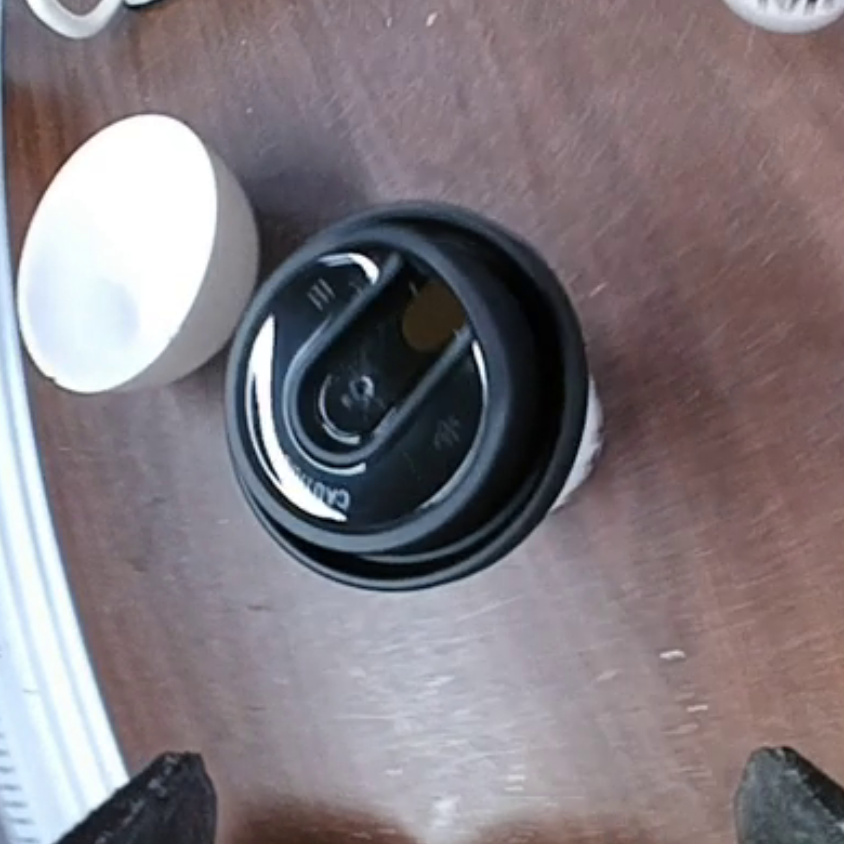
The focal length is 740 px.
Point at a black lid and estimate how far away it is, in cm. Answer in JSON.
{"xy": [397, 384], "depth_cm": 15.3}
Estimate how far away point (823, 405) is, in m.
0.231
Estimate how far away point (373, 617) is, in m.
0.278
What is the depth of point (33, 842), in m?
0.332
